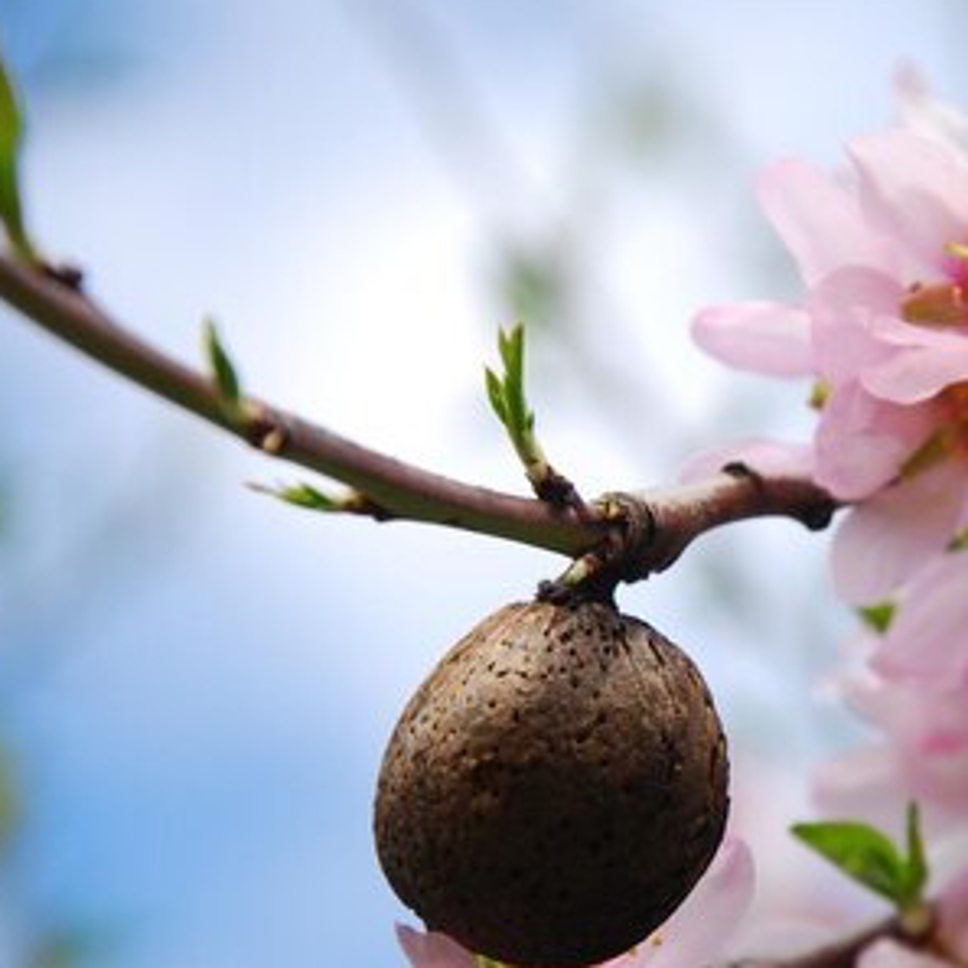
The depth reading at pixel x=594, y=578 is 284 mm.
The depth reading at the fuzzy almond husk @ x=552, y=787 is 272 mm.
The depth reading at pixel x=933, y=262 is 313 mm.
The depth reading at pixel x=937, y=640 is 331 mm.
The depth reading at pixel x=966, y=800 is 359 mm.
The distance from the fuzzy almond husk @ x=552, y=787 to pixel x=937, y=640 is 67 mm.
